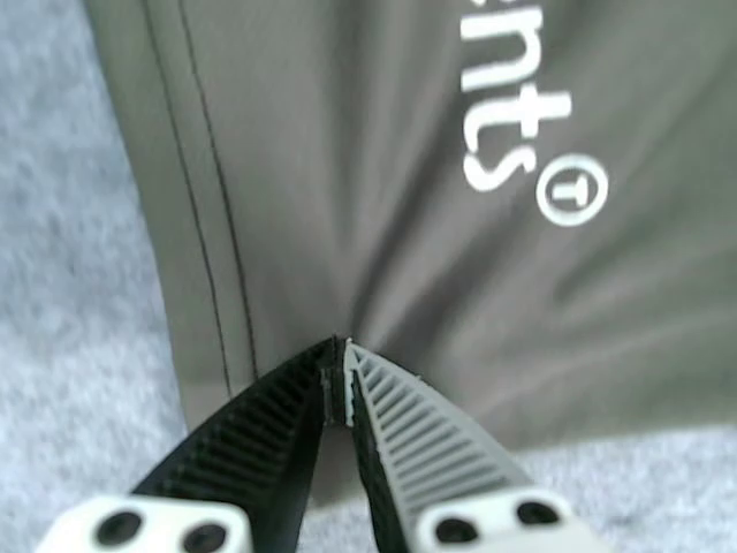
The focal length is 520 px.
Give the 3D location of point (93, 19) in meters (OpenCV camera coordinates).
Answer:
(-0.050, -0.048, 0.099)

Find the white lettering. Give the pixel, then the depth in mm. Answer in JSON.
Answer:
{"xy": [525, 112], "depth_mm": 115}

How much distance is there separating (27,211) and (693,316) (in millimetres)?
159

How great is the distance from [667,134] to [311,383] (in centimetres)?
9.7

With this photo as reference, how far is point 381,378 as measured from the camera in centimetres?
11.3

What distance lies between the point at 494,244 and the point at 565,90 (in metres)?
0.04

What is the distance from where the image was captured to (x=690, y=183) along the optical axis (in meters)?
0.12

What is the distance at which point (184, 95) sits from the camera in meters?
0.11

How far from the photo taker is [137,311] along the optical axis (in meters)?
0.13

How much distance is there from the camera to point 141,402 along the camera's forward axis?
13.9cm

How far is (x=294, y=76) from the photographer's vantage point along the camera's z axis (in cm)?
10.9

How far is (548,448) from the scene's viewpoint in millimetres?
145

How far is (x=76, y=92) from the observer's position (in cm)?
10.4

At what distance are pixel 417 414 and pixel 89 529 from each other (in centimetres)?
5.6

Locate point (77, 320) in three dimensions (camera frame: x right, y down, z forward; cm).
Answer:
(-6.8, 1.2, 12.7)
